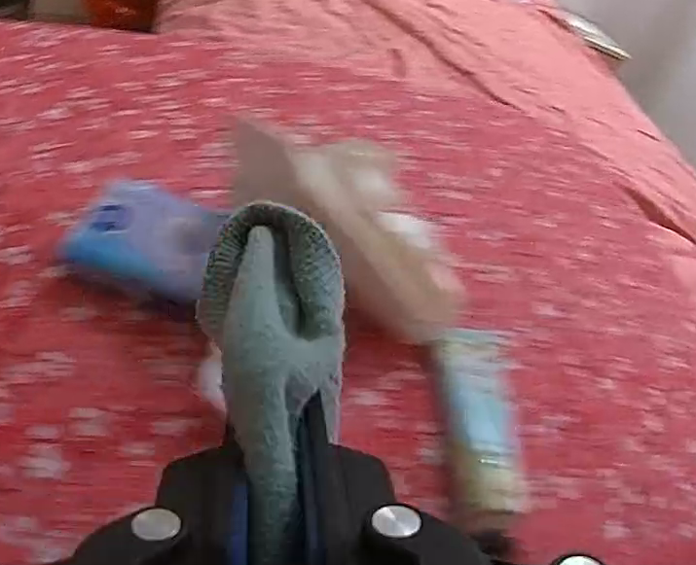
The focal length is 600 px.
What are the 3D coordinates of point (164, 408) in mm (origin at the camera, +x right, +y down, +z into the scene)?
(-64, 45, 202)

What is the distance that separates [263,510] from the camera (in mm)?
92

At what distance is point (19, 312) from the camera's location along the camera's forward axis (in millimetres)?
204

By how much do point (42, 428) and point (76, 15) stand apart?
1.85m

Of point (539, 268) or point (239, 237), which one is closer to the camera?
point (239, 237)

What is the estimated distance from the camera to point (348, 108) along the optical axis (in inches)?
15.86

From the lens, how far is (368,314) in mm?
265

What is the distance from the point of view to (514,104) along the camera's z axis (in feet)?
4.06

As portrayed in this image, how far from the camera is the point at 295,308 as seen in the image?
4.68 inches

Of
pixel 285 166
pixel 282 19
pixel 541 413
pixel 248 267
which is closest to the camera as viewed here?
pixel 248 267

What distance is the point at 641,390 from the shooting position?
1.003 feet

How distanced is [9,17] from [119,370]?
201.6 centimetres

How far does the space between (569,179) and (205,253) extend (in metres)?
0.33

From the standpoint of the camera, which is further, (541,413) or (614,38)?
(614,38)

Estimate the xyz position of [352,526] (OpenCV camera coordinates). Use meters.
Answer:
(0.001, 0.035, 0.082)

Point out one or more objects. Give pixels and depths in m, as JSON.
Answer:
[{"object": "grey-green sock", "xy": [280, 331], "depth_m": 0.110}]

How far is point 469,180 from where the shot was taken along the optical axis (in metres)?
0.39

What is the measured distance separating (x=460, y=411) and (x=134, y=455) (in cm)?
12.4
